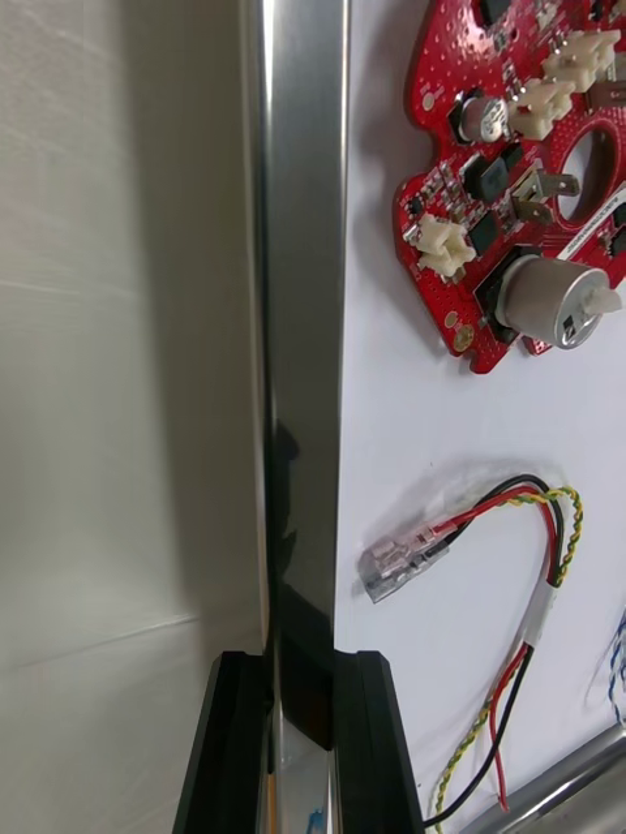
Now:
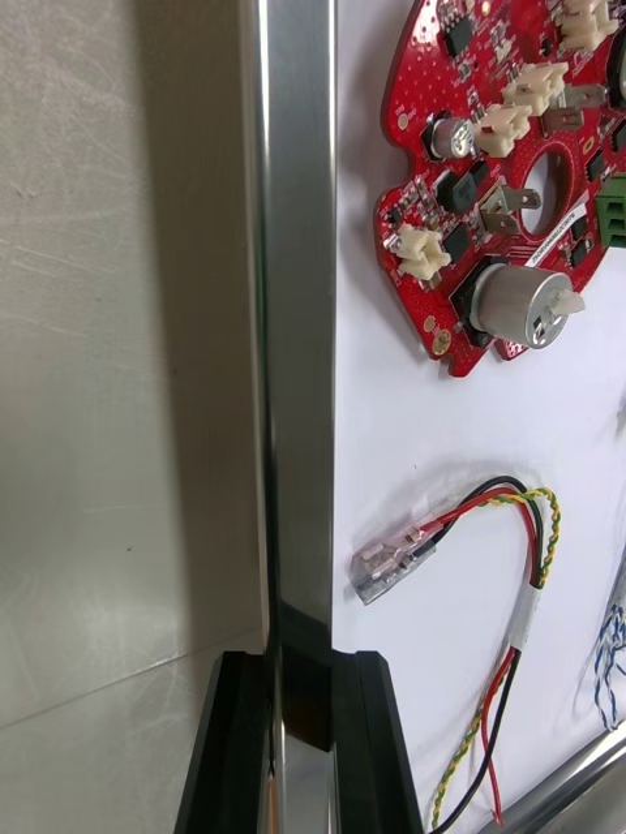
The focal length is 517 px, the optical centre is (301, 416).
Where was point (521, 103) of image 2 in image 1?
moved
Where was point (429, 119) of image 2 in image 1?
moved
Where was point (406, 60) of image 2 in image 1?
moved
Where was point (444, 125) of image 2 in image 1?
moved
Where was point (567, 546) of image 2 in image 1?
out of view
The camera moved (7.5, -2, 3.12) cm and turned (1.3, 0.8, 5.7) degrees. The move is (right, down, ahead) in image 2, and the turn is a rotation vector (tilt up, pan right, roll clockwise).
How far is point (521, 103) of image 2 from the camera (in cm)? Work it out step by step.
In image 1: it moved, so can't triangulate
Depth by eye ≈ 9.7 cm
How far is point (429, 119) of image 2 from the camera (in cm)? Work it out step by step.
In image 1: it moved, so can't triangulate
Depth by eye ≈ 9.1 cm
